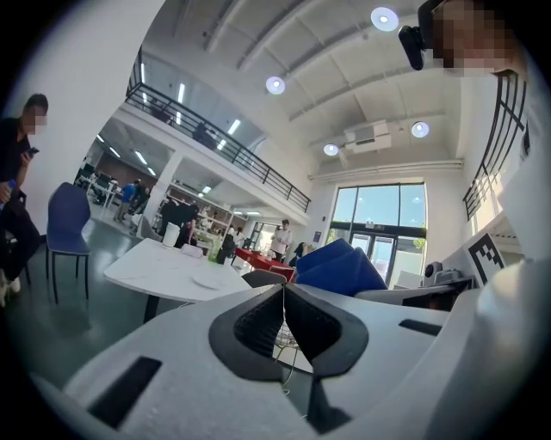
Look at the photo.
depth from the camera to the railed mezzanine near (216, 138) The camera is 3728 mm from the railed mezzanine near (216, 138).
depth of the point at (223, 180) The camera is 3873 mm from the point at (223, 180).
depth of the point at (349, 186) The camera is 5268 mm from the point at (349, 186).
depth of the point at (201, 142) The camera is 3286 mm from the point at (201, 142).
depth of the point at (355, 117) The camera is 3616 mm from the point at (355, 117).
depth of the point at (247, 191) The camera is 3991 mm from the point at (247, 191).
